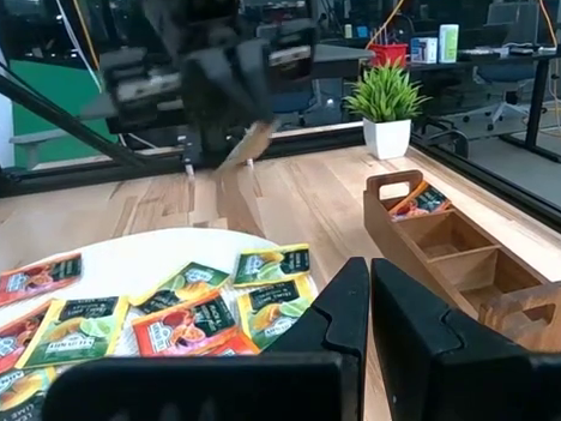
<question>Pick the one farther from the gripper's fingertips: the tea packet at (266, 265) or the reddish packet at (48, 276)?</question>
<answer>reddish packet</answer>
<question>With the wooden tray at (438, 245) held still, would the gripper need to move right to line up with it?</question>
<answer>yes</answer>
